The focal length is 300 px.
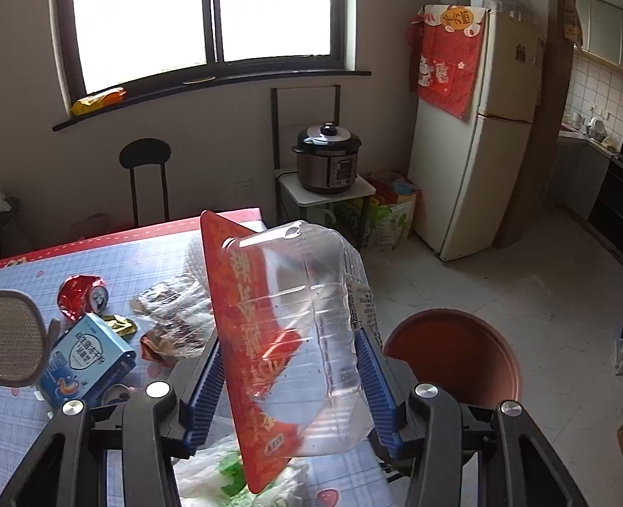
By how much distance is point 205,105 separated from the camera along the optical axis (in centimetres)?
119.8

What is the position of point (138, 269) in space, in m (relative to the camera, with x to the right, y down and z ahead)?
(-0.339, 0.031, 0.527)

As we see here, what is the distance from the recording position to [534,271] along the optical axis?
159.9cm

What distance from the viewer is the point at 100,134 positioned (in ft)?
3.413

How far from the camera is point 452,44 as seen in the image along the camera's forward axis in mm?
1058

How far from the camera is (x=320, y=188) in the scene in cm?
130.0

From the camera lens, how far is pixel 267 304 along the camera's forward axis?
112 millimetres

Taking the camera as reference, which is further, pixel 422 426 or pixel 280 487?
pixel 280 487

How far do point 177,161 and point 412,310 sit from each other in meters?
1.327

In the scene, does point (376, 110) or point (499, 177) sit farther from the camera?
point (376, 110)

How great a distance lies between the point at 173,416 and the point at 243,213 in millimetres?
631

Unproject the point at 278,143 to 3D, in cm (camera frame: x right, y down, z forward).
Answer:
(-16.3, -55.7, 146.5)

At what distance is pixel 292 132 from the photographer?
1460 millimetres

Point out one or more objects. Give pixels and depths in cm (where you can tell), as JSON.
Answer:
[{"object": "brown bin", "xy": [453, 360], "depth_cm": 51.7}, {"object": "blue carton", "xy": [89, 360], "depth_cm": 31.9}, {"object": "clear plastic food tray", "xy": [293, 346]}]

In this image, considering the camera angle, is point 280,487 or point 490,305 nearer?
point 280,487

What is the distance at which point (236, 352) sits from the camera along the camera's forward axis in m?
0.106

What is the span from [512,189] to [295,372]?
1849mm

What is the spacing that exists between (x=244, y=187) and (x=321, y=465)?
145.6 centimetres
